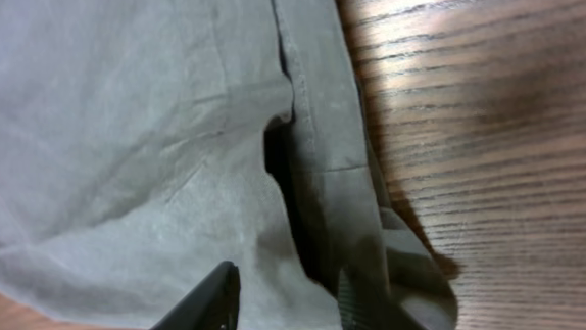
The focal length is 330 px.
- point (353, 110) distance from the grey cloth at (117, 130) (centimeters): 13.2
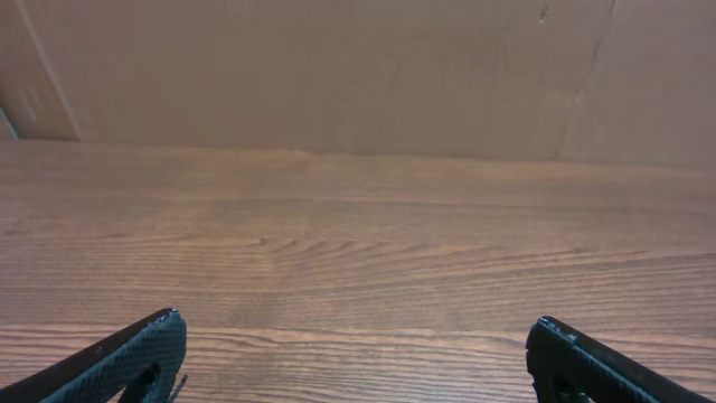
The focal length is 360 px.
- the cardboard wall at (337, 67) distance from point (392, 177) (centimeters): 18.2
